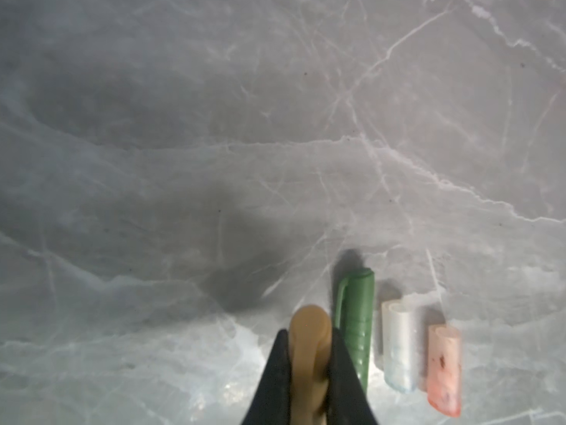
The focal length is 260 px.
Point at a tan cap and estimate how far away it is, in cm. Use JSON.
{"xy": [309, 321], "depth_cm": 7.7}
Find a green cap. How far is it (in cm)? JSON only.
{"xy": [356, 314], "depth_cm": 11.8}
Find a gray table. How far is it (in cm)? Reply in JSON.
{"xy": [197, 164], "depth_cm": 11.6}
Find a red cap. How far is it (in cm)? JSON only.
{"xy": [444, 366], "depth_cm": 12.7}
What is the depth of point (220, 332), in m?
0.12
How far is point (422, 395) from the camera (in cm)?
13.8
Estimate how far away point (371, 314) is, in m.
0.12
